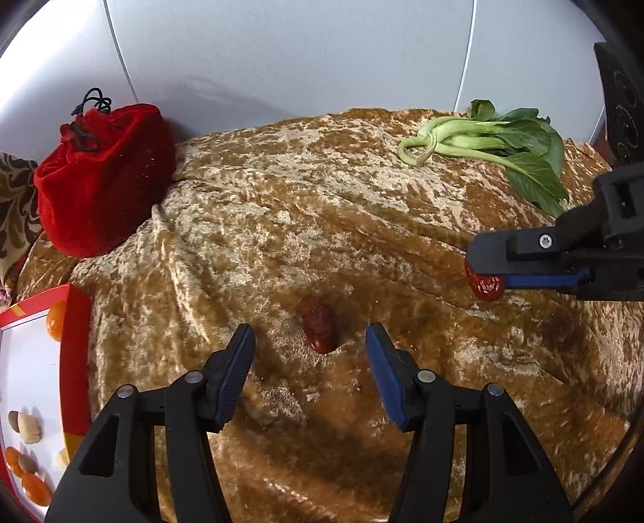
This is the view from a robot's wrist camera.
estimated depth of the spot at pixel [434, 120] = 20.4 cm
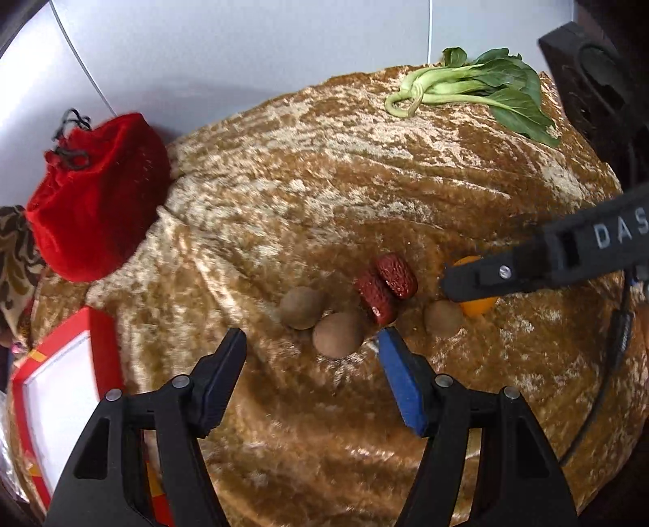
estimated depth of the spot at pixel [299, 199] = 16.4 cm
